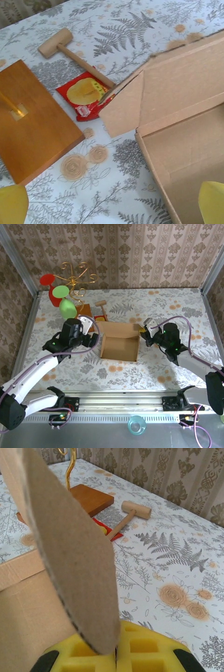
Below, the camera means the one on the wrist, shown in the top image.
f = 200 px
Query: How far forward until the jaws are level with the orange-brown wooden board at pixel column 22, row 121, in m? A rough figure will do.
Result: 0.22 metres
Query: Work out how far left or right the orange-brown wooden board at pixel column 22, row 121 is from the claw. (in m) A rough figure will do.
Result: 0.15 metres to the left
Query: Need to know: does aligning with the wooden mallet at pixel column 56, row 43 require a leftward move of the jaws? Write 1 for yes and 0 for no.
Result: 1
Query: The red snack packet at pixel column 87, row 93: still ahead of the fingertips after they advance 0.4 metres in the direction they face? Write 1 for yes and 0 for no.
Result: 0
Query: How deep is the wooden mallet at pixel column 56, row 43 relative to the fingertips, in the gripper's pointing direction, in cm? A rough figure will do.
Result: 34 centimetres
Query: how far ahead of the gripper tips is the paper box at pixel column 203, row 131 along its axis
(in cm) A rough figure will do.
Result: 19 centimetres
